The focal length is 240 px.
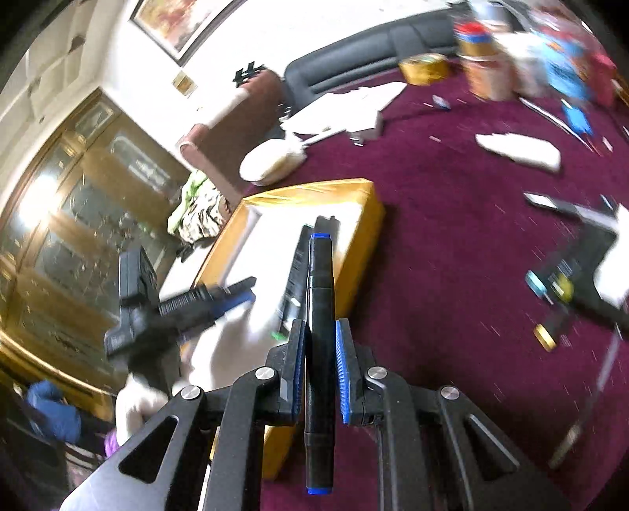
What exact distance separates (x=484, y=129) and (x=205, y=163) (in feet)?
4.438

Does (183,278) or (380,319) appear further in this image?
(183,278)

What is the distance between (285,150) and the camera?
39.8cm

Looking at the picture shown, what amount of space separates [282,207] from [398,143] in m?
0.189

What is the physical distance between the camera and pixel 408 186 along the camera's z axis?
0.248m

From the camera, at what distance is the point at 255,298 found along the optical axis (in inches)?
11.08

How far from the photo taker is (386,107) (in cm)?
37.1

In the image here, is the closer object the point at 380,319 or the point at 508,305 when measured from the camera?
the point at 508,305

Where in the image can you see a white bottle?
(519, 151)

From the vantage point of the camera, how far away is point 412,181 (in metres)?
0.248

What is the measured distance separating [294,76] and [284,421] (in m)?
1.772

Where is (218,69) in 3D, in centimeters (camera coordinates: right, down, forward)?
(-85.2, -172.6, 146.9)

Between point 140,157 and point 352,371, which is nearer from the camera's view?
point 352,371

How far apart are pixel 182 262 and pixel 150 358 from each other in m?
2.823

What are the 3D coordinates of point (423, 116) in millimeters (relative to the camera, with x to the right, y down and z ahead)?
(169, -237, 301)

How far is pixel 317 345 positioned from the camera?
4.22 inches

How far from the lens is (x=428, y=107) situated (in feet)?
1.003

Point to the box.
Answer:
(354, 267)

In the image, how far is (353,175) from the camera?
1.022 feet
